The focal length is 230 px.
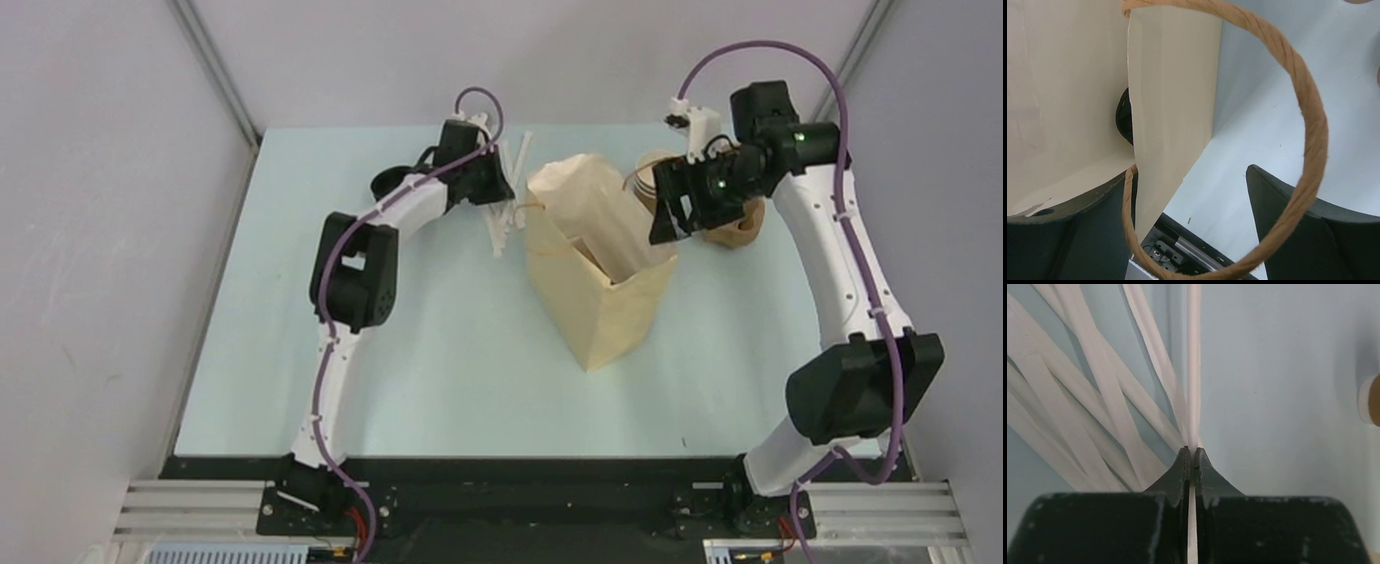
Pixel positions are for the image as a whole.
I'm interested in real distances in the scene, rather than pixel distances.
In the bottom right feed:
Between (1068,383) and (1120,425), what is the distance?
0.116 feet

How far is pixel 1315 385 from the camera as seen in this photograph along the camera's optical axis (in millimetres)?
225

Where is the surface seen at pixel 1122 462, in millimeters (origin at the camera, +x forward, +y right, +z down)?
(140, -45, 22)

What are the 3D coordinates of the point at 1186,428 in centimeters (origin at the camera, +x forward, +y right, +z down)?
(15.7, -0.6, 0.2)

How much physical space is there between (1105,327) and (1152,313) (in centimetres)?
3.2

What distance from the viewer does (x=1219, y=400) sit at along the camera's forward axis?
0.173m

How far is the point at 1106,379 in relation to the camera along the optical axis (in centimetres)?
12.9

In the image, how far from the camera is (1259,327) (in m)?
0.185

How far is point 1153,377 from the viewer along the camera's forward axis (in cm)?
14.4

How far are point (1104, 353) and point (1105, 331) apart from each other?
0.013 metres

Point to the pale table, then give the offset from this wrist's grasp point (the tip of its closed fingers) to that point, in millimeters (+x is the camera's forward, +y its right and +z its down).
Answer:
[1280,401], offset (54, 78, -40)

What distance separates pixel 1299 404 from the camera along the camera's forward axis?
0.709ft

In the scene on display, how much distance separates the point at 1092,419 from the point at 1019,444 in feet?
0.121

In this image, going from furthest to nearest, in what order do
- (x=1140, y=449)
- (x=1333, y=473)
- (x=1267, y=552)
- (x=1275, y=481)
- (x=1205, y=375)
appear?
(x=1333, y=473) > (x=1275, y=481) > (x=1205, y=375) > (x=1140, y=449) > (x=1267, y=552)

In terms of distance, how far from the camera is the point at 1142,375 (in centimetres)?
14.1

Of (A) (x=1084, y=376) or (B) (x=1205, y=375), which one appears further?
(B) (x=1205, y=375)

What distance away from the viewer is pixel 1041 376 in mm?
114

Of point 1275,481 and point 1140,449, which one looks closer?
point 1140,449
